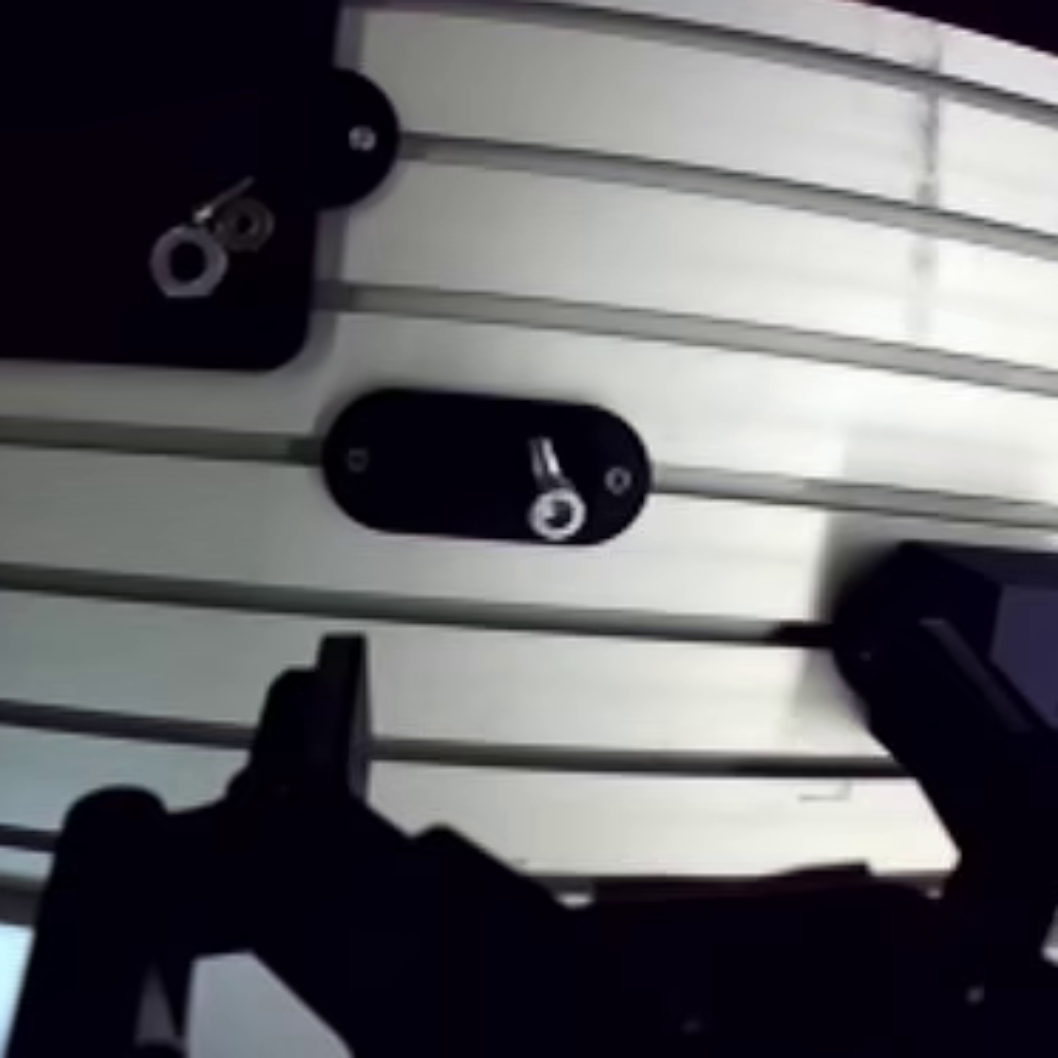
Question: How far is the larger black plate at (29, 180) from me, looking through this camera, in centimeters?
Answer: 32.0 centimeters.

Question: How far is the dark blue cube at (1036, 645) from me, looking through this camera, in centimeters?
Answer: 29.9 centimeters.

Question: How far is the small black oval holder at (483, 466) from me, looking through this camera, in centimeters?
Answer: 34.0 centimeters.

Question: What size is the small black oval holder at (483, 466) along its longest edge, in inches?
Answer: 4.2 inches.

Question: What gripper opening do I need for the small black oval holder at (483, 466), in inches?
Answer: 1.8 inches.

